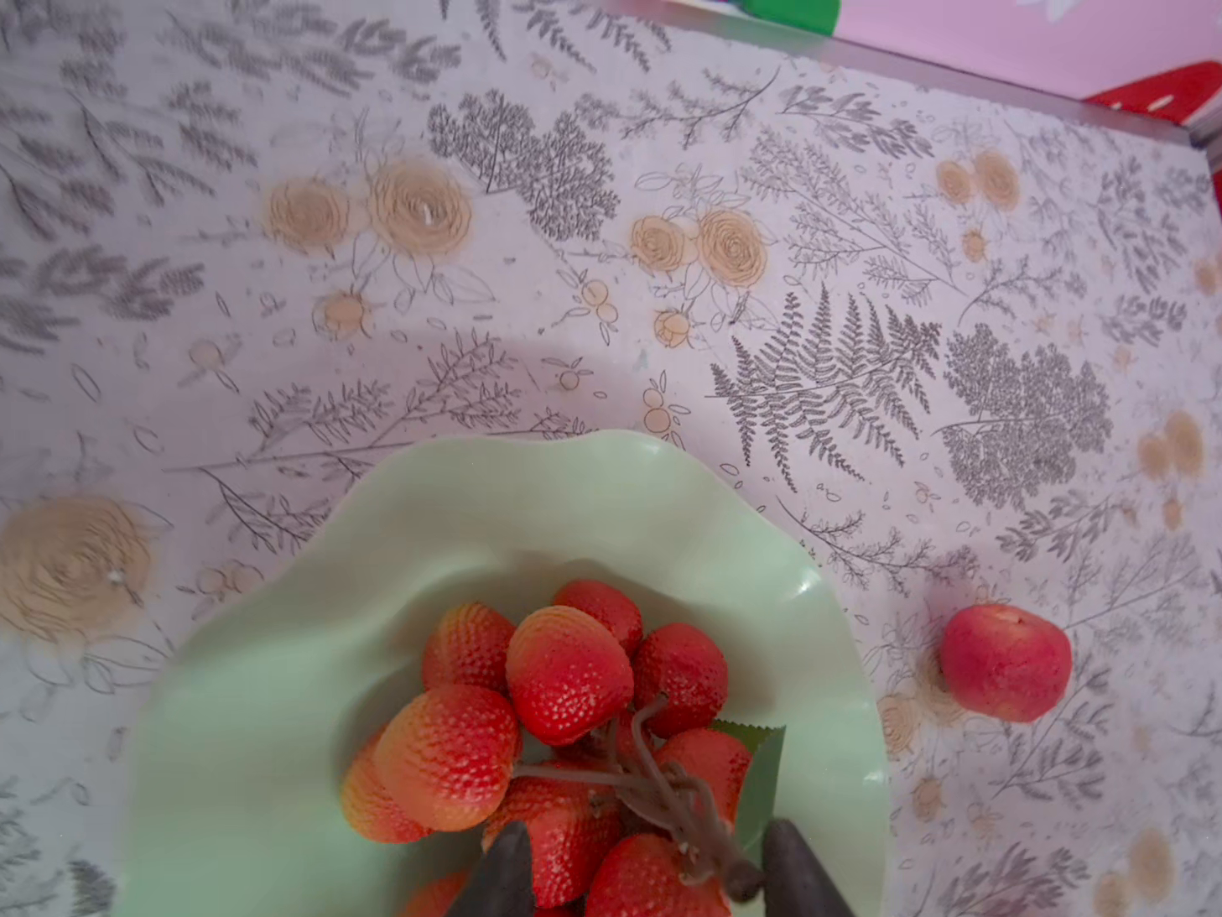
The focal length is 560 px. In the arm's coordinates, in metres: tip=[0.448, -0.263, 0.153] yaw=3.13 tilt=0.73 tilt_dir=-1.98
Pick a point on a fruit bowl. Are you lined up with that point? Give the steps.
Fruit bowl: at (257, 907)
Where the gripper would land if lowered straight down: (568, 771)
Offset right in the image ≈ -0.080 m
Offset up in the image ≈ -0.038 m
Image right, in the arm's axes = (cos(yaw), sin(yaw)) = (cos(3.13), sin(3.13)) = (-1.000, 0.012)
Image up, in the arm's axes = (-sin(yaw), cos(yaw)) = (-0.012, -1.000)
Move = offset right * image right + offset up * image up = -0.080 * (-1.000, 0.012) + (-0.038) * (-0.012, -1.000) = (0.080, 0.037) m
Target = tip + move = (0.448, -0.263) + (0.080, 0.037) = (0.528, -0.226) m
Distance to move = sqrt(0.080^2 + 0.037^2) = 0.088 m
Lined up (within 0.02 m)? 0.088 >= 0.02, so no
